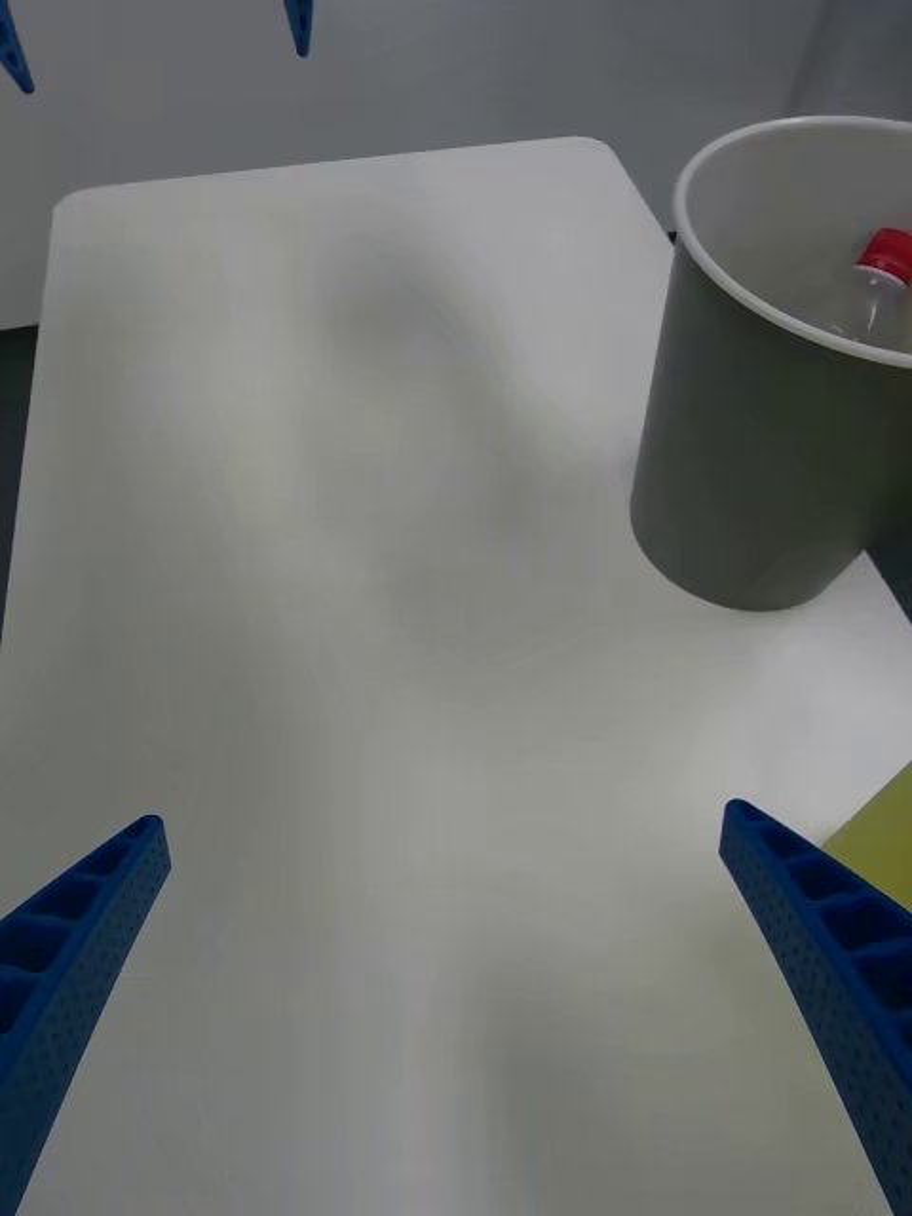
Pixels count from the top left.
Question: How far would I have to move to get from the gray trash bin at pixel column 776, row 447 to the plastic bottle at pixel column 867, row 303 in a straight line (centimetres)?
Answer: 15.5 centimeters

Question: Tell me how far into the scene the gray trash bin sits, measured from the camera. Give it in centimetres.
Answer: 37.5 centimeters

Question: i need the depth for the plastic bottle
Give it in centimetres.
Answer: 44.7 centimeters

